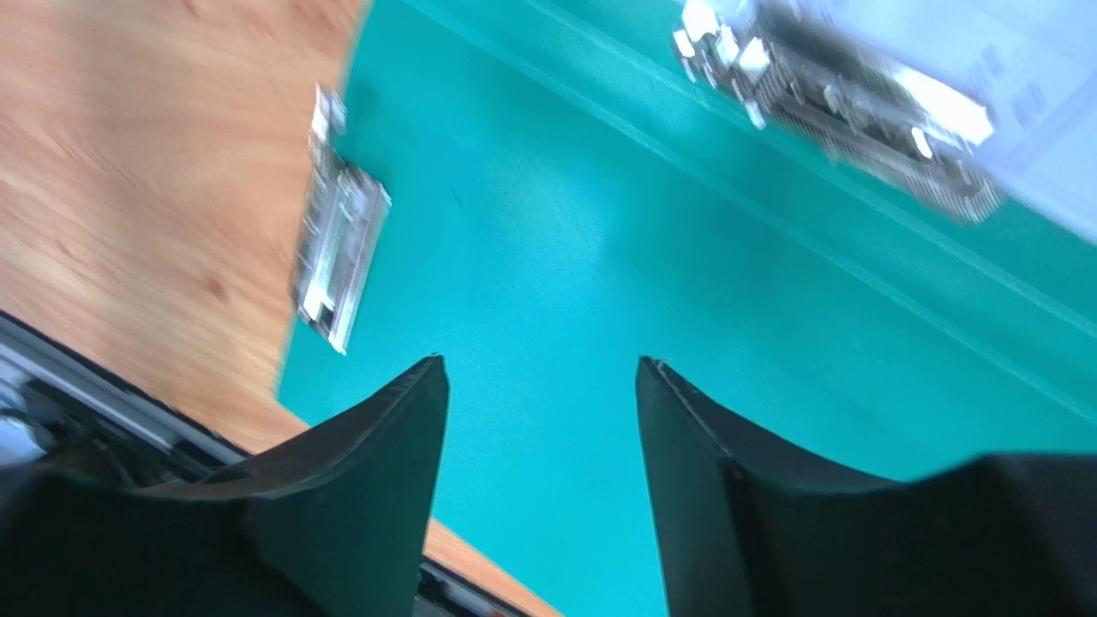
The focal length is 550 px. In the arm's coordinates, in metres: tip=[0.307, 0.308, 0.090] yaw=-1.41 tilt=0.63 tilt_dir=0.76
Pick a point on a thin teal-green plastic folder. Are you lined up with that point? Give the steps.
Thin teal-green plastic folder: pixel (619, 228)
Going straight down, the gripper lands at: (612, 286)
Gap right in the image ≈ 0.002 m
Gap up in the image ≈ 0.023 m
Image right, in the arm's axes = (cos(yaw), sin(yaw)) = (cos(-1.41), sin(-1.41)) = (0.160, -0.987)
Image up, in the arm's axes = (-sin(yaw), cos(yaw)) = (0.987, 0.160)
Move = gap right × image right + gap up × image up = 0.002 × (0.160, -0.987) + 0.023 × (0.987, 0.160) = (0.023, 0.002) m
Goal = tip + move = (0.307, 0.308) + (0.023, 0.002) = (0.330, 0.310) m
Distance to move = √(0.023² + 0.002²) = 0.023 m
Lined up (within 0.02 m)? 0.023 ≥ 0.02, so no
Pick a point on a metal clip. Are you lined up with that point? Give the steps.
Metal clip: pixel (348, 202)
Going straight down, the gripper lands at: (612, 286)
Gap right in the image ≈ -0.122 m
Gap up in the image ≈ 0.025 m
Image right, in the arm's axes = (cos(yaw), sin(yaw)) = (cos(-1.41), sin(-1.41)) = (0.160, -0.987)
Image up, in the arm's axes = (-sin(yaw), cos(yaw)) = (0.987, 0.160)
Move = gap right × image right + gap up × image up = -0.122 × (0.160, -0.987) + 0.025 × (0.987, 0.160) = (0.005, 0.124) m
Goal = tip + move = (0.307, 0.308) + (0.005, 0.124) = (0.312, 0.432) m
Distance to move = √(0.005² + 0.124²) = 0.124 m
Lined up (within 0.02 m)? 0.124 ≥ 0.02, so no
